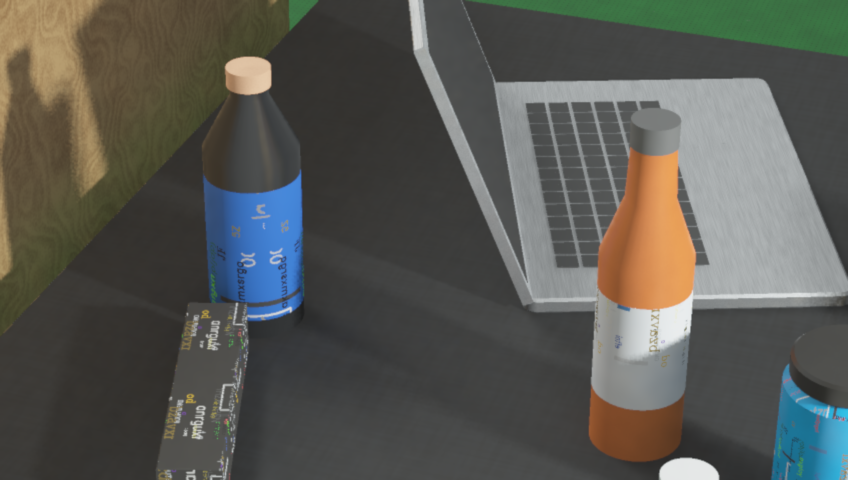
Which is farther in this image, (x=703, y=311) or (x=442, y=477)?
(x=703, y=311)

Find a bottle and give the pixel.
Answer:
[254,204]

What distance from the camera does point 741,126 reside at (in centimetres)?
176.3

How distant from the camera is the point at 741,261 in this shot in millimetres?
1579

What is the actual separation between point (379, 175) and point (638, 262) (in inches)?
17.12

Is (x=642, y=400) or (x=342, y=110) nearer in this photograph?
(x=642, y=400)

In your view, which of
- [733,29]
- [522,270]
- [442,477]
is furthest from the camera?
[733,29]

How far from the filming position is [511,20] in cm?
196.6

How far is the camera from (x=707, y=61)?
189.5cm

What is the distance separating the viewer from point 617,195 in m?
1.66

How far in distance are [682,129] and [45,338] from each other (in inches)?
22.00

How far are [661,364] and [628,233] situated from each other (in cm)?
9.2

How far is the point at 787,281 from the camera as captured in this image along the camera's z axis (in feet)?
5.10

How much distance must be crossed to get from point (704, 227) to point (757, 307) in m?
0.10

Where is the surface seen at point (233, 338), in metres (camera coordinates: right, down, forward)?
(-0.127, 0.065, 1.439)

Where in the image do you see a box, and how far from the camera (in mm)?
(205, 394), 1382 mm

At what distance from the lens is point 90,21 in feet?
5.52

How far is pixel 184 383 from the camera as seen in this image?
4.570 feet

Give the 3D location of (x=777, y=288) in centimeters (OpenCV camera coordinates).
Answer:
(25.3, 3.5, 154.7)
